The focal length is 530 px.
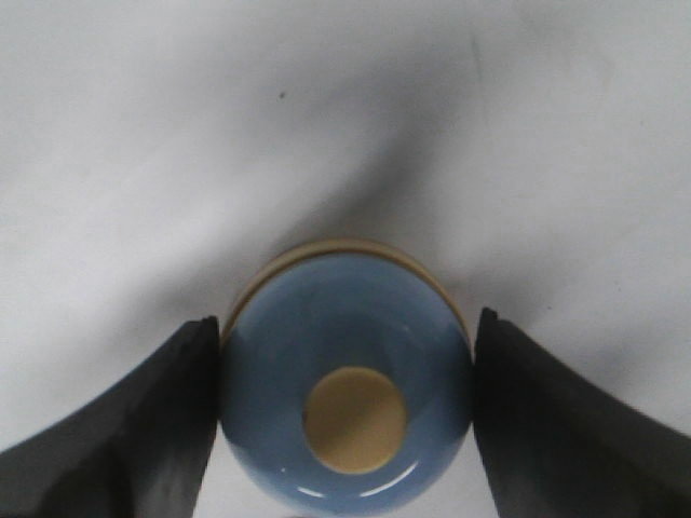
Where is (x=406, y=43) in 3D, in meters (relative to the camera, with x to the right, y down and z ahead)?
(0.015, -0.048, 0.134)

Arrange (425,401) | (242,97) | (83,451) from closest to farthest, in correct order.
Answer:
(83,451), (425,401), (242,97)

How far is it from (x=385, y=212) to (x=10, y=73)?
3.85 inches

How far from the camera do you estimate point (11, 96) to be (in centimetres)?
13.0

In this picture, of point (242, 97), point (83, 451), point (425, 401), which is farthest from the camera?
point (242, 97)

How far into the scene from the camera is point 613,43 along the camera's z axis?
0.137 m

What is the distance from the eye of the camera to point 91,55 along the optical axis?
0.425 feet

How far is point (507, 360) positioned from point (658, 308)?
7.4cm

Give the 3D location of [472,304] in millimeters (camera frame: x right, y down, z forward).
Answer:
(34, 19, 142)

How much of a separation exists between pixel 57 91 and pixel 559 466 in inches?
5.25

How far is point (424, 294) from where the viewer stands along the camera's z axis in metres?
0.110

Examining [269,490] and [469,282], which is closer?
[269,490]

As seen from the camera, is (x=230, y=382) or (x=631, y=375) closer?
(x=230, y=382)

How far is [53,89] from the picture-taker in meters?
0.130

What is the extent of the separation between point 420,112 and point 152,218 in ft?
0.241

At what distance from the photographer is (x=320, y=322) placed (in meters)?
0.102

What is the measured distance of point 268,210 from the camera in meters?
0.136

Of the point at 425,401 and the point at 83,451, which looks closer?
the point at 83,451

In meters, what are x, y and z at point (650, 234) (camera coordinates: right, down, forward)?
(0.081, 0.000, 0.143)

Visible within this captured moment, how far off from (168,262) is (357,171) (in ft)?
0.177

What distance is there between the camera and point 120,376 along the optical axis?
0.459 feet

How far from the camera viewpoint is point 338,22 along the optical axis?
132mm

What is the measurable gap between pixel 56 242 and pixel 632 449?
13.1cm
